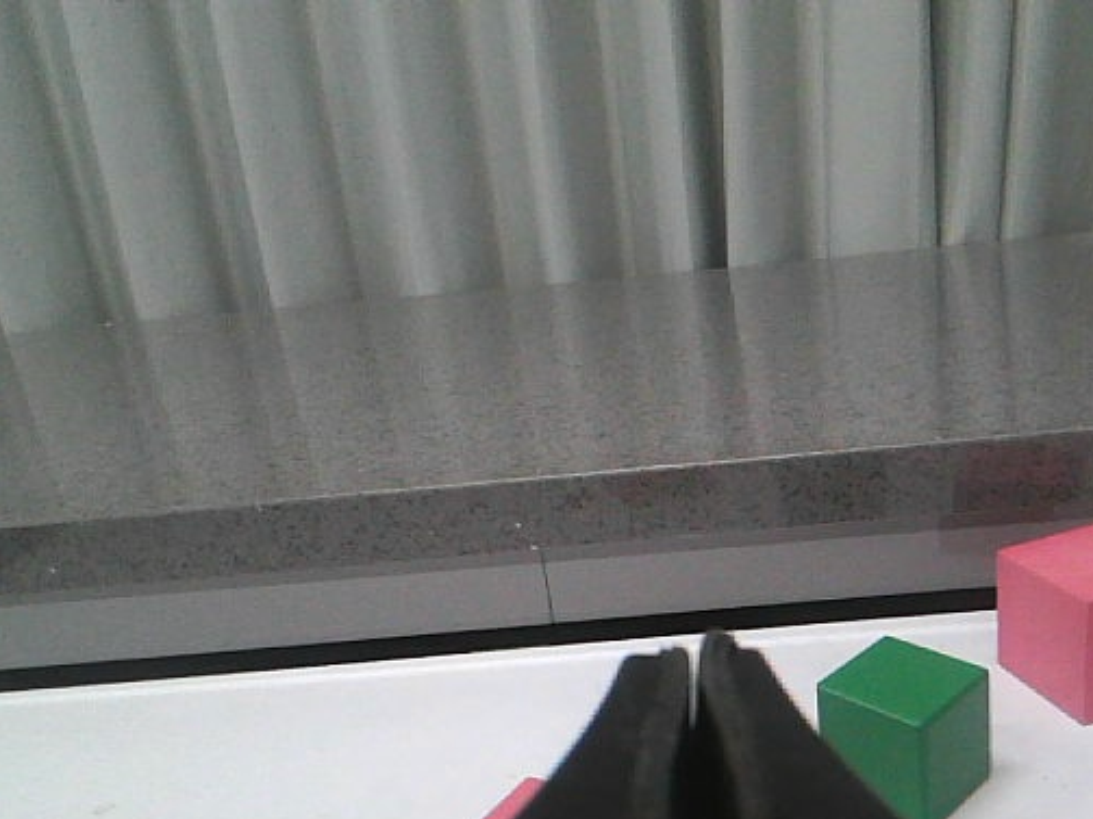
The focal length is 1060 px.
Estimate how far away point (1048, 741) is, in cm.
44.9
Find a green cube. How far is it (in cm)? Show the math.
Location: (902, 707)
Edges: (855, 656), (981, 782)
Apparent span = √((981 − 855)² + (782 − 656)²) = 178 px
Real span ≈ 6.8 cm
Distance = focal length × real span / apparent span = 1060 × 6.8 / 178 = 40.5 cm
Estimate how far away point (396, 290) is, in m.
1.140
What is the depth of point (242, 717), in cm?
53.3
